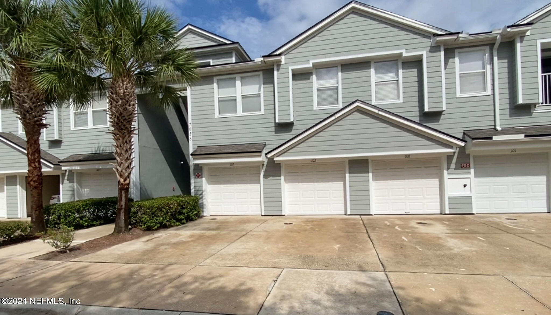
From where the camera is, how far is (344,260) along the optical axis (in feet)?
18.4

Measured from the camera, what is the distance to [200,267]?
545 cm

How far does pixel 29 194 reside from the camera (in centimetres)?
1413

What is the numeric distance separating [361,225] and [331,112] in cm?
455

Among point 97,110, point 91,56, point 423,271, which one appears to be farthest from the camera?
point 97,110

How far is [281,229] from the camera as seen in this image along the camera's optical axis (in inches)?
346

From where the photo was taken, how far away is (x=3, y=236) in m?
7.82

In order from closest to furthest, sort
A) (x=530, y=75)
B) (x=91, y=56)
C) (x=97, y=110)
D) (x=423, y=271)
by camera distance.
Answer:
(x=423, y=271) → (x=91, y=56) → (x=530, y=75) → (x=97, y=110)

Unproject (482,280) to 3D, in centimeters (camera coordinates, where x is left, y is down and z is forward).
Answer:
(-324, 192, 448)

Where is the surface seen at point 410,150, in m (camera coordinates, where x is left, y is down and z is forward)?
(-4.73, -0.25, 10.05)

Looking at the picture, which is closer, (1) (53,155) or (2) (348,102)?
(2) (348,102)

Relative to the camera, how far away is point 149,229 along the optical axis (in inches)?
360

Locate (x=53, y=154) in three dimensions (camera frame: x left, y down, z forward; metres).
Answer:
(10.38, -0.15, 13.44)

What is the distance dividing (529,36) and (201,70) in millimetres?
12075

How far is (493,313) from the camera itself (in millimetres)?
3490

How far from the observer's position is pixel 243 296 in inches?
162

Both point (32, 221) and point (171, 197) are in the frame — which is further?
point (171, 197)

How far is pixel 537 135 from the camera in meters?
9.27

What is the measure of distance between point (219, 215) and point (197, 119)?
4.22m

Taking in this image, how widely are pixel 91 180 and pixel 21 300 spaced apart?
1011 centimetres

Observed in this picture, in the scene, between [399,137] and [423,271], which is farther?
[399,137]

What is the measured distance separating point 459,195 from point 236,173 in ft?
27.8

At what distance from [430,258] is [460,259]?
0.54 metres
